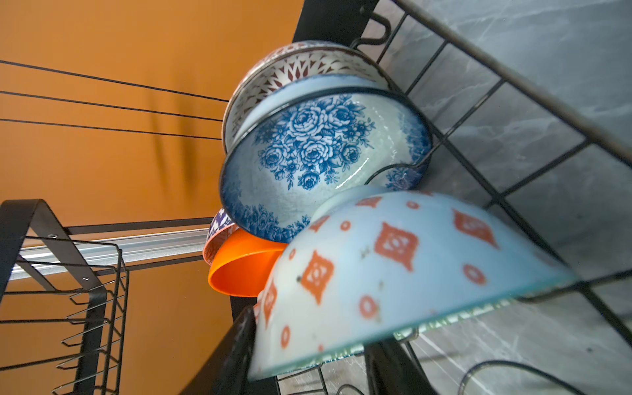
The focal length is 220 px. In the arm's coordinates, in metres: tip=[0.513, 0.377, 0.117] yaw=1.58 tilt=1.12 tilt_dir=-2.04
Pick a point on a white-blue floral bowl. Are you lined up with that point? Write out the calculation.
White-blue floral bowl: at (312, 151)
Where the gripper would land if it went straight down: (438, 272)
Error right in the picture ≈ -0.064 m
Error up in the picture ≈ 0.076 m
Picture right, in the arm's axes = (cos(yaw), sin(yaw)) = (cos(1.58), sin(1.58)) = (-0.009, 1.000)
Picture up, in the arm's axes = (-sin(yaw), cos(yaw)) = (-1.000, -0.009)
Move = error right · picture right + error up · picture up = -0.064 · (-0.009, 1.000) + 0.076 · (-1.000, -0.009) = (-0.075, -0.065) m
Target = tip + move = (0.513, 0.377) + (-0.075, -0.065) = (0.438, 0.312) m
Length of the move = √((-0.075)² + (-0.065)²) = 0.099 m
Lined up (within 0.02 m)? 0.099 ≥ 0.02, so no
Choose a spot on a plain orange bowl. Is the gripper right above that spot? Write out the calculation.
Plain orange bowl: at (251, 270)
Where the gripper would land if it went straight down: (438, 272)
Error right in the picture ≈ -0.154 m
Error up in the picture ≈ -0.036 m
Picture right, in the arm's axes = (cos(yaw), sin(yaw)) = (cos(1.58), sin(1.58)) = (-0.009, 1.000)
Picture up, in the arm's axes = (-sin(yaw), cos(yaw)) = (-1.000, -0.009)
Move = error right · picture right + error up · picture up = -0.154 · (-0.009, 1.000) + (-0.036) · (-1.000, -0.009) = (0.037, -0.154) m
Target = tip + move = (0.513, 0.377) + (0.037, -0.154) = (0.550, 0.223) m
Length of the move = √(0.037² + (-0.154)²) = 0.158 m
Lined up (within 0.02 m)? 0.158 ≥ 0.02, so no
